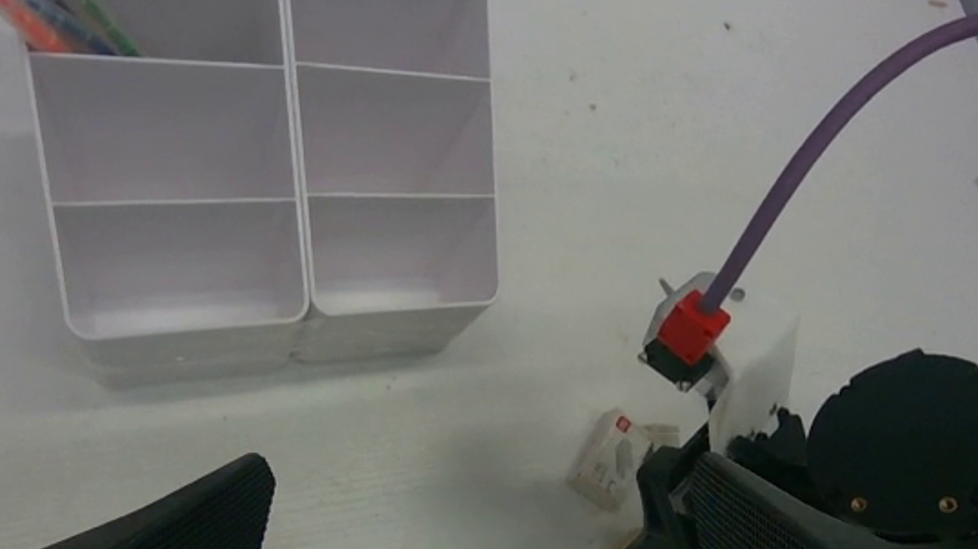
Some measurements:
With respect to the gripper, is the white eraser at (618,446) located on the left or on the right? For the white eraser at (618,446), it's right.
Determine the left-right offset of the pen at (37,33) from the fingertips. Measure in inches. Close to 6.4 inches to the left.
What forward advance puts the fingertips level with the white eraser at (618,446) (inches)? Roughly 6.6 inches ahead of the tips.
